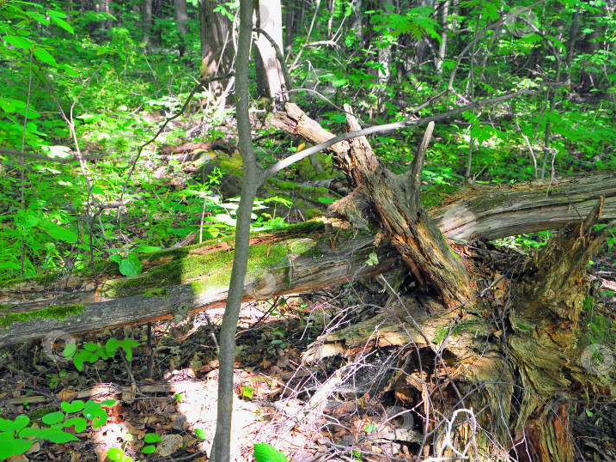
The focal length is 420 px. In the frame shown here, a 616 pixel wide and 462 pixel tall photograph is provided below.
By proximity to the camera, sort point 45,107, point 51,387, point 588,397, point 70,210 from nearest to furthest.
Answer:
point 588,397, point 51,387, point 70,210, point 45,107

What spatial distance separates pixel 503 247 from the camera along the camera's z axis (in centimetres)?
313

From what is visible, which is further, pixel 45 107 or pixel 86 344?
pixel 45 107

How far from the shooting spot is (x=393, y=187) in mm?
2542

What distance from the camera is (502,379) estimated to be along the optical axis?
7.96 feet

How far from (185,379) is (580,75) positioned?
12.5 m

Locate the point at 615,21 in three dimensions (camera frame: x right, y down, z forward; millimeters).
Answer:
(5380, -3658, 7338)

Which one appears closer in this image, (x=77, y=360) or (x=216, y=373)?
(x=77, y=360)

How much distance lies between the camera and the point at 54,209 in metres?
3.87

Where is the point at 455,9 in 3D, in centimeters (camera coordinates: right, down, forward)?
(330, -494, 938)

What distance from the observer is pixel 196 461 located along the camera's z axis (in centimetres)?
234

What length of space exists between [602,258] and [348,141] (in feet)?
11.7

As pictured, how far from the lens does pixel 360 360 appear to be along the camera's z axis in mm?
2562

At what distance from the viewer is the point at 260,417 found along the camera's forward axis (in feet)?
8.67

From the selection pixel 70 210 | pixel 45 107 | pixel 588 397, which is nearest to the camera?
pixel 588 397

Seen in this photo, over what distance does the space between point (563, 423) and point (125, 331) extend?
9.19 ft

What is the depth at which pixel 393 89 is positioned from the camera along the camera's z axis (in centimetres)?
762

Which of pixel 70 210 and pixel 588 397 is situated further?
pixel 70 210

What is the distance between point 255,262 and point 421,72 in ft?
28.2

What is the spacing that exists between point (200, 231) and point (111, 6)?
48.7 feet

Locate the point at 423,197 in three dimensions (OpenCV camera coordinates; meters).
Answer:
(0.89, -0.26, 3.20)

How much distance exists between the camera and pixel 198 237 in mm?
3558

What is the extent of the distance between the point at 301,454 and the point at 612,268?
3.63m
